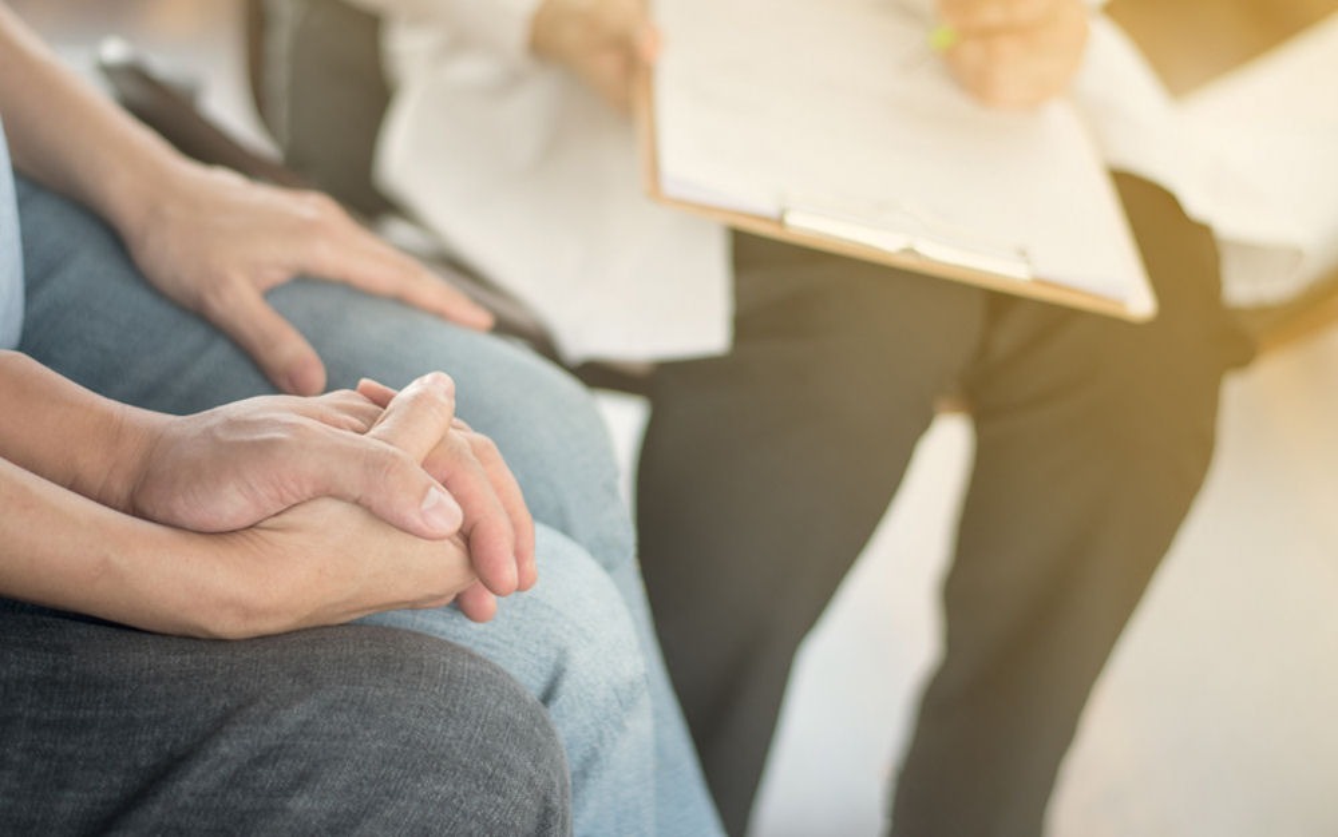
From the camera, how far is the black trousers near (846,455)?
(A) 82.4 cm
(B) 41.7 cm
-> (A) 82.4 cm
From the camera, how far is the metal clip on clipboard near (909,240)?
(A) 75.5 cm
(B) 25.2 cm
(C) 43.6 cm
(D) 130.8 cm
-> (A) 75.5 cm
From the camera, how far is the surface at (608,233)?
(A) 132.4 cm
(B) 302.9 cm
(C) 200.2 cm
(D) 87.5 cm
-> (D) 87.5 cm
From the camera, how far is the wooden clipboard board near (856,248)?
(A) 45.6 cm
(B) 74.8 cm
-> (B) 74.8 cm
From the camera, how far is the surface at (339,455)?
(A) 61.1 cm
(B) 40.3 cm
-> (A) 61.1 cm
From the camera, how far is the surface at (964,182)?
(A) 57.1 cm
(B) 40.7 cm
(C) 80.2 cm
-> (C) 80.2 cm
